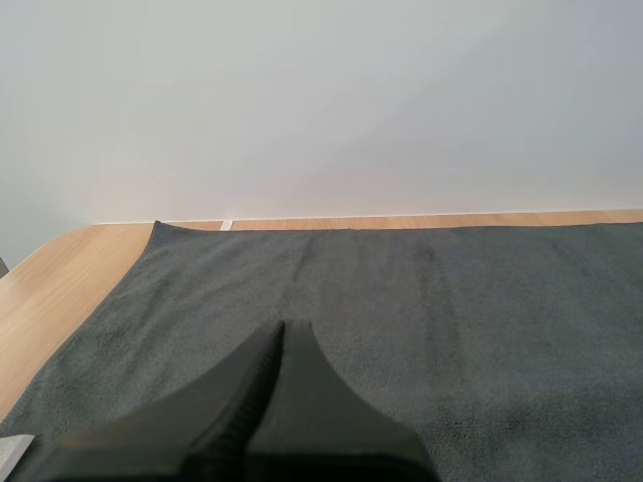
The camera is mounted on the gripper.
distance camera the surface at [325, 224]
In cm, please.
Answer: 48.4
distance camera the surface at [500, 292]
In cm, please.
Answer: 35.0
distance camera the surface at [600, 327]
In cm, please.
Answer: 31.0
